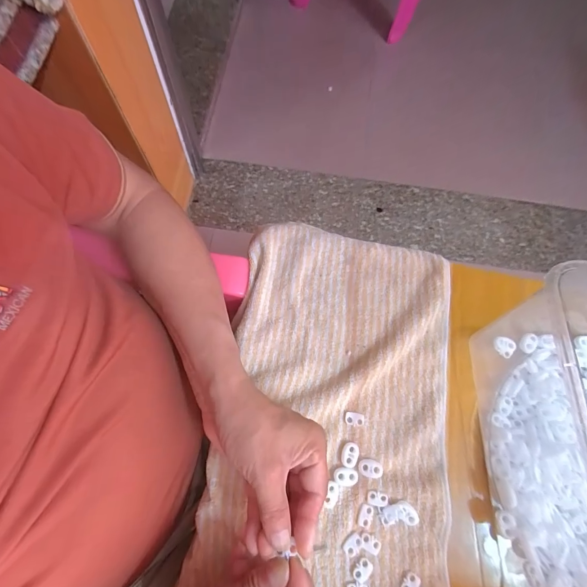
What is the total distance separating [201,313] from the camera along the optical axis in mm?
276

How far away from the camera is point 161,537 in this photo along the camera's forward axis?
0.830ft

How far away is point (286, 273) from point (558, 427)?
0.309m

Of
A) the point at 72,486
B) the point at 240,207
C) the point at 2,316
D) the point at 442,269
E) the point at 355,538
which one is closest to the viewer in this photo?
the point at 2,316

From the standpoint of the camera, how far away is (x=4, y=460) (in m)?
0.178

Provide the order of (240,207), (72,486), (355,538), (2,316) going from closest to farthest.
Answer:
(2,316)
(72,486)
(355,538)
(240,207)

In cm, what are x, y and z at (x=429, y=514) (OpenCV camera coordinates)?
(12.3, 20.2, 29.1)

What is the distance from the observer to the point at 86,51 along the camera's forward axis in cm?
42.9

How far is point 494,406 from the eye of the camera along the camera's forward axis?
329 millimetres

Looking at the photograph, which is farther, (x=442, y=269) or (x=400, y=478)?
(x=442, y=269)

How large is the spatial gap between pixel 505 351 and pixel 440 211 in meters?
0.816

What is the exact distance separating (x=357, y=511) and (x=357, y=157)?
1289 mm

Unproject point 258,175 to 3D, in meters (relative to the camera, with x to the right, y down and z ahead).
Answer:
(-0.112, -0.372, 1.011)

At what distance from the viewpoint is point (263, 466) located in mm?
222

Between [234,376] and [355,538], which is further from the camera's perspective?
[355,538]

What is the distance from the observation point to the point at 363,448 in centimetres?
31.0

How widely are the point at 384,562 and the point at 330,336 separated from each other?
20.9 cm

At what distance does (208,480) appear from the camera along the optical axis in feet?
0.954

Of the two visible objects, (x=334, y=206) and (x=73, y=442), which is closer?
(x=73, y=442)

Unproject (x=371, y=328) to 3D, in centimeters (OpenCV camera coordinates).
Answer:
(8.6, 3.9, 35.2)

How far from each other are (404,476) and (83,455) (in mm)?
274

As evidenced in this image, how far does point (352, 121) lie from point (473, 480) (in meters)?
1.269

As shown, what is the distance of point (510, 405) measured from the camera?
33.3 cm
